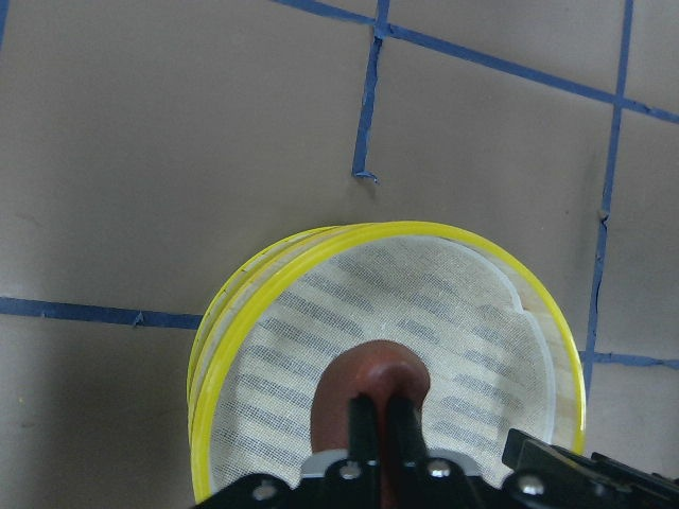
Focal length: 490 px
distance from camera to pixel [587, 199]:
0.444 m
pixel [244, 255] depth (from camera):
0.347 m
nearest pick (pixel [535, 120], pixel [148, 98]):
pixel [148, 98]
